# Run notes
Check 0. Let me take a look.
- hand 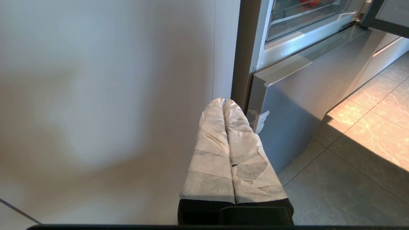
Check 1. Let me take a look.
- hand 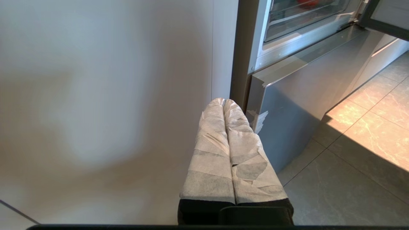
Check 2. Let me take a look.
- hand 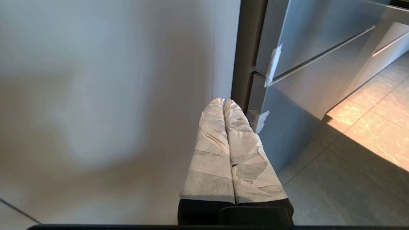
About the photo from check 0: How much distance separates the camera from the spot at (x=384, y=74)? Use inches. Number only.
72.4
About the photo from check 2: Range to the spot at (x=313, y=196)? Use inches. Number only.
43.6
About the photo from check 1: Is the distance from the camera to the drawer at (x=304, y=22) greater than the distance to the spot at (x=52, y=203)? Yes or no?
Yes
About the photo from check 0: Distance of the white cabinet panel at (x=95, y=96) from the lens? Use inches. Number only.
13.5
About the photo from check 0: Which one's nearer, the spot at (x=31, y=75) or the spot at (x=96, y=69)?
spot at (x=31, y=75)
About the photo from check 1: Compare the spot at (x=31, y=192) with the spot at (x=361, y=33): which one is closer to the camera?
spot at (x=31, y=192)
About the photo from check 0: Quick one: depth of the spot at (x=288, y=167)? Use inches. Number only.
48.5
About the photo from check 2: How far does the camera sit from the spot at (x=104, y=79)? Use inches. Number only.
13.1
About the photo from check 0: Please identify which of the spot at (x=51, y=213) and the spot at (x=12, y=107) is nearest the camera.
spot at (x=12, y=107)
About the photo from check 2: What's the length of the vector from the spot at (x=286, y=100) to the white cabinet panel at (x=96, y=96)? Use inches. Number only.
20.3
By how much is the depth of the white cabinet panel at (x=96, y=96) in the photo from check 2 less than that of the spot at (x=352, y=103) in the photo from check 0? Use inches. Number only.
49.6
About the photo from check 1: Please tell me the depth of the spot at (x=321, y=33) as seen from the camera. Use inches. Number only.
26.6
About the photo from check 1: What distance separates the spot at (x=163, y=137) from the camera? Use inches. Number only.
20.1
